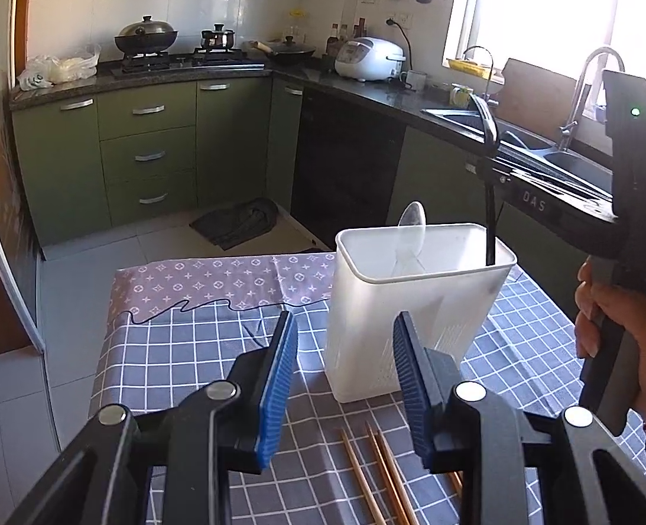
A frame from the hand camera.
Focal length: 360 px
Input: What distance is the spot at pixel column 239, row 499 from the camera at, in m? Just the number.
Output: 0.24
Input: At what distance from the camera does the spot at pixel column 48, row 234 appear, in m? Just the number.
Output: 1.38
Input: Calculate the distance from the spot at pixel column 196, row 149 to the spot at pixel column 35, row 181. Use m. Just the number.
Output: 0.82
Input: What's farther from the viewpoint: the spot at pixel column 567, row 285 or the spot at pixel column 544, row 54?
Output: spot at pixel column 544, row 54
Input: Depth estimate for the spot at pixel column 36, row 246, please. Use m. Just the number.
Output: 1.36
